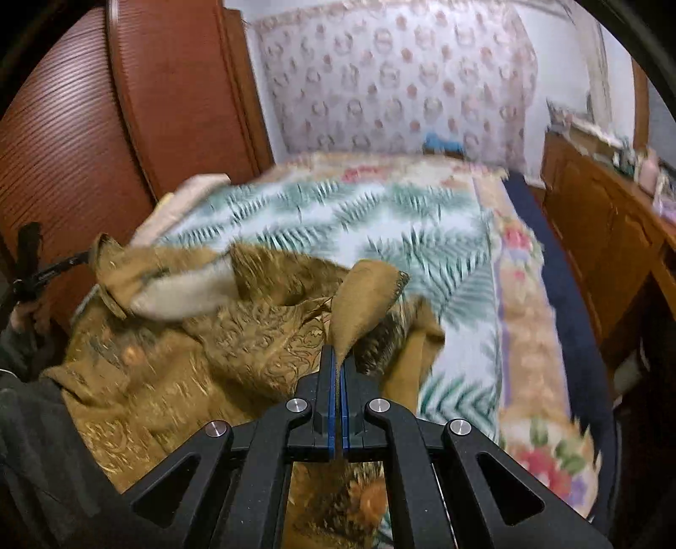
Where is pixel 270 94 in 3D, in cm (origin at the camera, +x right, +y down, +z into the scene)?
(-59.6, -175.4, 185.2)

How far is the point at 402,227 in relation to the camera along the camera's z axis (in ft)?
1.028

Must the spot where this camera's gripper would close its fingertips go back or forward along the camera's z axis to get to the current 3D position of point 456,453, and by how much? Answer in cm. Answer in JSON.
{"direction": "back", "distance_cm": 7.3}

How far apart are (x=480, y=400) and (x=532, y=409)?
333 millimetres

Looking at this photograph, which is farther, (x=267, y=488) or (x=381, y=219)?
(x=381, y=219)

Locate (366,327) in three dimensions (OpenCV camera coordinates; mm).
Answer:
(15, 19, 123)

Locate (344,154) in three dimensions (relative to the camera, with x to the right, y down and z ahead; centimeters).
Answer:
(5.1, -84.1, 150.3)

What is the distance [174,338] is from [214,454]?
0.193 m

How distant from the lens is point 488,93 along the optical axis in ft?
4.217

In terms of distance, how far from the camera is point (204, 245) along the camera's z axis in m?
0.359

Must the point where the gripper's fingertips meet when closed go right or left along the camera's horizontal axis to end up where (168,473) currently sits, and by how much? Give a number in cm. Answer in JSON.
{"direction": "left", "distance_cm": 4.5}

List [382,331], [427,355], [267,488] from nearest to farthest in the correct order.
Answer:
[267,488]
[382,331]
[427,355]

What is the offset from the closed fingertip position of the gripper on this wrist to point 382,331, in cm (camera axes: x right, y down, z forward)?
(2.5, -1.2, 1.3)

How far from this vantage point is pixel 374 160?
1347 millimetres

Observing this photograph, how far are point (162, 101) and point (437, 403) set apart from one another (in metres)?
1.314

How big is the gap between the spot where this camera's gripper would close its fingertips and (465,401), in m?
0.101

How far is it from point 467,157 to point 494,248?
1.504 meters

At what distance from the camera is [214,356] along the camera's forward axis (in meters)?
0.162

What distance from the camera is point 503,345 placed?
43.8 cm

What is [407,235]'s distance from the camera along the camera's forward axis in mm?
300

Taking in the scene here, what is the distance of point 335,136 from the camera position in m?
1.997

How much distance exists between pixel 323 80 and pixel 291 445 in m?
2.374

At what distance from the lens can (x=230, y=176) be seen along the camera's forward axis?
1.245 metres

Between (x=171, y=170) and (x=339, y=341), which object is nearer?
(x=339, y=341)

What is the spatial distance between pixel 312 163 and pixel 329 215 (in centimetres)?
122.8

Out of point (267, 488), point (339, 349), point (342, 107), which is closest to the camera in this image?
point (267, 488)

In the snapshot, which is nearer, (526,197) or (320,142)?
(526,197)
